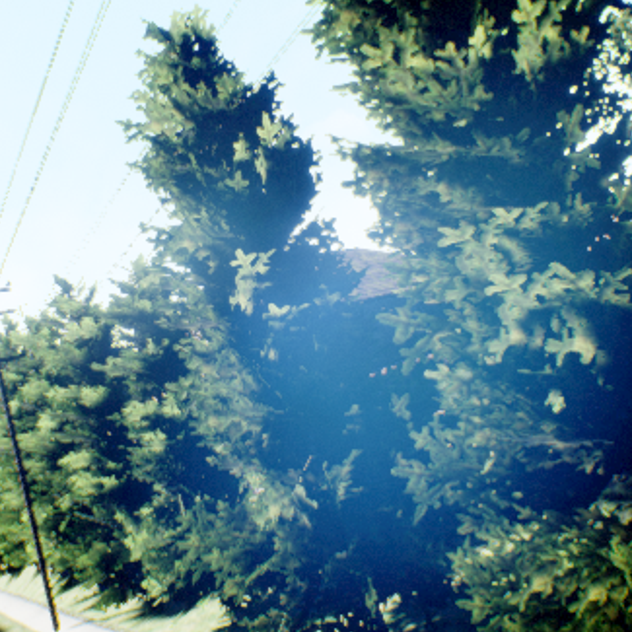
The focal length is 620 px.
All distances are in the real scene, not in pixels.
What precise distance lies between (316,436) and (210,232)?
4.06 meters

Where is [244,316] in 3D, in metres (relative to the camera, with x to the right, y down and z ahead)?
(-1.33, -0.04, 11.12)

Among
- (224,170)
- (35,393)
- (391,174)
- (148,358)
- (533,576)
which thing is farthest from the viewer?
(35,393)

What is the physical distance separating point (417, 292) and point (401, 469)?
208cm

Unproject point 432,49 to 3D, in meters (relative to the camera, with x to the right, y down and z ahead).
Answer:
(1.33, -3.12, 7.19)

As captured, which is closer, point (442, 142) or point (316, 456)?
point (442, 142)

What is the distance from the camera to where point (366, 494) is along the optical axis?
1138 cm

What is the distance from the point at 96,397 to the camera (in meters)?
18.9

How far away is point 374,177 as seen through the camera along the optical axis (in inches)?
283

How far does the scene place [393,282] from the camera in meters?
35.5

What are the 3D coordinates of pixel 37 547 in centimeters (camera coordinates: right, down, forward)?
(-911, 746, 1998)

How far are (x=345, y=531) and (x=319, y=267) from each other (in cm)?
467

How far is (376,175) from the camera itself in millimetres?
7160

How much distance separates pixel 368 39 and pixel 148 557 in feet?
39.0

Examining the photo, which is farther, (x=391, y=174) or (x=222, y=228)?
(x=222, y=228)

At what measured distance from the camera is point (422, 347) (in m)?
6.61

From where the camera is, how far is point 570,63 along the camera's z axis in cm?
625

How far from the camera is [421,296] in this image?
6961 millimetres

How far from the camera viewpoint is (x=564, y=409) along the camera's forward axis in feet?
21.1

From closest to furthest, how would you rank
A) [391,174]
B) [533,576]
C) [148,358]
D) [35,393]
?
1. [533,576]
2. [391,174]
3. [148,358]
4. [35,393]

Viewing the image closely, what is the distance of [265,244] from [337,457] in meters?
4.10

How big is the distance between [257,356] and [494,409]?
4317 mm
